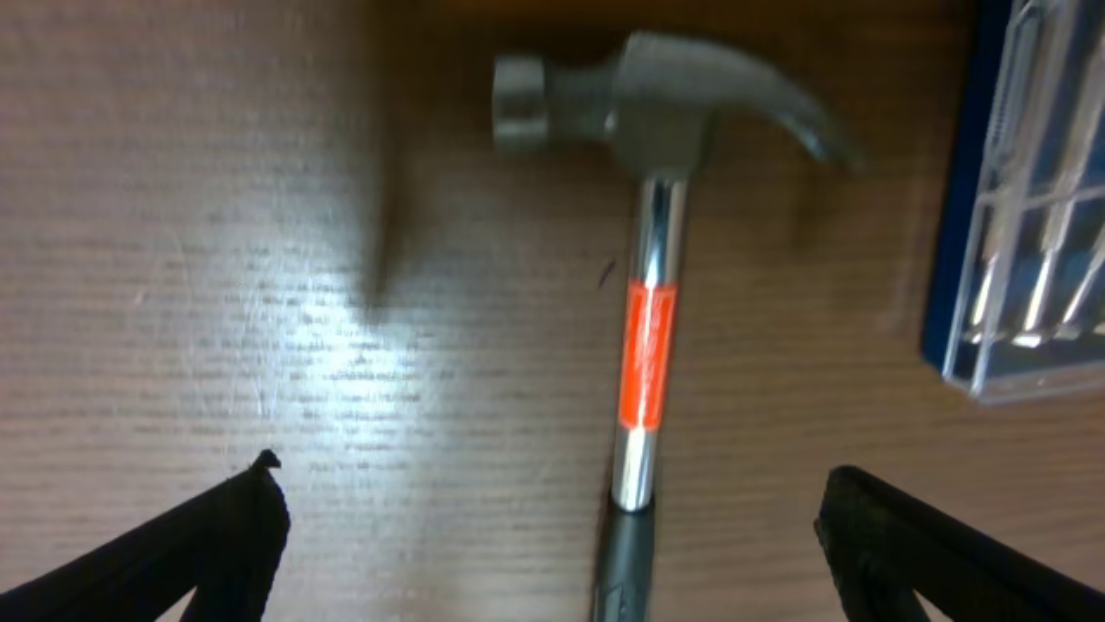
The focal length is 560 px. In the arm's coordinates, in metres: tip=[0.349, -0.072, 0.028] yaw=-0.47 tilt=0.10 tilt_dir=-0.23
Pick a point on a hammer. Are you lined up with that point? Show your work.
Hammer: at (639, 102)
Going straight down, the gripper lands at: (530, 390)
Offset right in the image ≈ 0.017 m
Offset up in the image ≈ 0.065 m
Image right, in the arm's axes = (cos(yaw), sin(yaw)) = (cos(-0.47), sin(-0.47)) = (0.892, -0.453)
Image up, in the arm's axes = (-sin(yaw), cos(yaw)) = (0.453, 0.892)
Move = offset right * image right + offset up * image up = 0.017 * (0.892, -0.453) + 0.065 * (0.453, 0.892) = (0.045, 0.050) m
Target = tip + move = (0.349, -0.072) + (0.045, 0.050) = (0.394, -0.022) m
Length of the move = sqrt(0.045^2 + 0.050^2) = 0.067 m
Lined up (within 0.02 m)? 0.067 >= 0.02, so no
